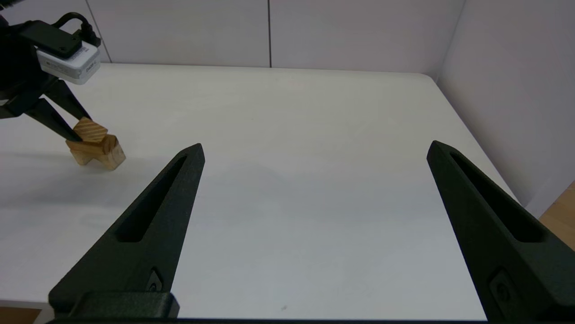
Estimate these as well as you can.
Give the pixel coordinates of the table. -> (292, 112)
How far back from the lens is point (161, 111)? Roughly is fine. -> ~547 mm
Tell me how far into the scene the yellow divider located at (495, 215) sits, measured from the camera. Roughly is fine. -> I can't tell, because I don't see any yellow divider.
